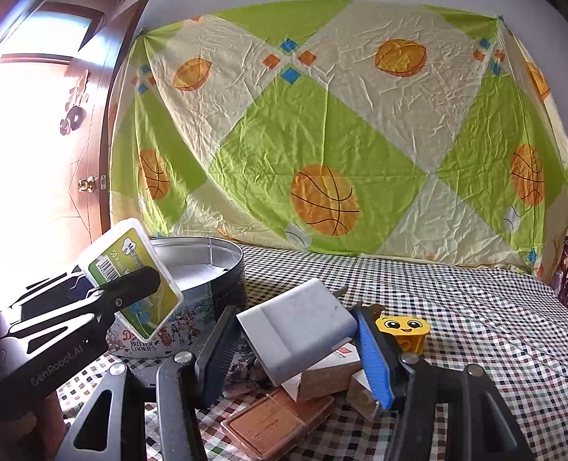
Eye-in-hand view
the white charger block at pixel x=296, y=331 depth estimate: 0.096 m
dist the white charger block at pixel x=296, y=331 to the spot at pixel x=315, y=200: 0.445 m
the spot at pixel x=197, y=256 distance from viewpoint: 0.427 m
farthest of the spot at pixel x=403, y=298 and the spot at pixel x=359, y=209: the spot at pixel x=359, y=209
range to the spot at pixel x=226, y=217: 0.616 m
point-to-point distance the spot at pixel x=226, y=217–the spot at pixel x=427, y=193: 0.497 m
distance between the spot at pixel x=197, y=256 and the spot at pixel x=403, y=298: 0.370 m
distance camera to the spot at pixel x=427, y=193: 0.446 m
